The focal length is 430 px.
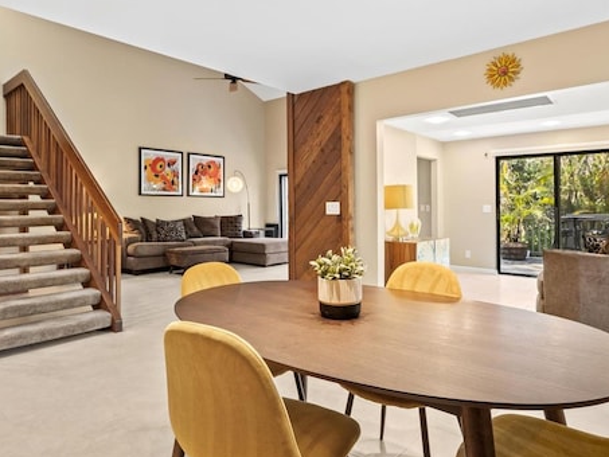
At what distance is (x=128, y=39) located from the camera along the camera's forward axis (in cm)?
314

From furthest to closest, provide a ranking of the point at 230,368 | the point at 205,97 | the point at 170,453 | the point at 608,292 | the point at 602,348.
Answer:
the point at 205,97 > the point at 608,292 > the point at 170,453 > the point at 602,348 > the point at 230,368

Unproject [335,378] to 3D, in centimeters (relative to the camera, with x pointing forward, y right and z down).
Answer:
(107, 8, 37)

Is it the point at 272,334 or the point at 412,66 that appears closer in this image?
the point at 272,334

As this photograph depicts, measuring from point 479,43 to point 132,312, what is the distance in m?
4.12

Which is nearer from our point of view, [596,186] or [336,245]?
[336,245]

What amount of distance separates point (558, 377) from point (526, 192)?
6.44 m

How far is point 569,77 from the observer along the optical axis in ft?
9.33

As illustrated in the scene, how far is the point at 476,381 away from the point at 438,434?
1.27 metres

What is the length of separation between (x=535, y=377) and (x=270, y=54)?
3.09 m

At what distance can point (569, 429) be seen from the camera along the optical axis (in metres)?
1.25

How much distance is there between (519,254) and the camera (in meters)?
6.79

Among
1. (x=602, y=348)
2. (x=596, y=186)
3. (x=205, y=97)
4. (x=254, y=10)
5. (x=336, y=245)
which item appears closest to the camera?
(x=602, y=348)

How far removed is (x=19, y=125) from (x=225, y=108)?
4.29 m

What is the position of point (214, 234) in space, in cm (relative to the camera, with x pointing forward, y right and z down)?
(854, -177, 11)

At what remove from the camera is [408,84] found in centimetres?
368

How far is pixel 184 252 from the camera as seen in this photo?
6906 millimetres

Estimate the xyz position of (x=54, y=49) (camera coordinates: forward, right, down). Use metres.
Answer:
(6.99, -4.04, -2.92)

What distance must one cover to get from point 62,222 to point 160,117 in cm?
439

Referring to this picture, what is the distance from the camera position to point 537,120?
217 inches

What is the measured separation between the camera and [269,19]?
110 inches

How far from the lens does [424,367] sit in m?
1.11

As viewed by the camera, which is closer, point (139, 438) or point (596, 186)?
point (139, 438)
